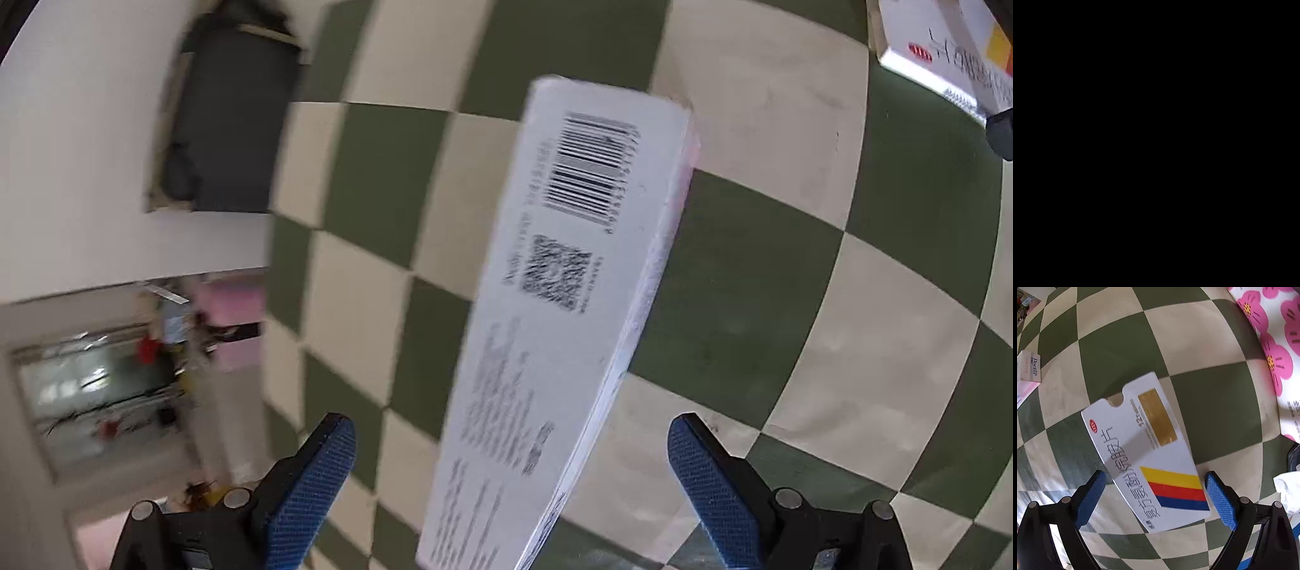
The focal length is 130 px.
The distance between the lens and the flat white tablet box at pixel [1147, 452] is 104 mm.
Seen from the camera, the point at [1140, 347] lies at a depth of 106 mm.
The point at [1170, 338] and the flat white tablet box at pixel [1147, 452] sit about 104 mm from each other.
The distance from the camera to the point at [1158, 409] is 101 mm.
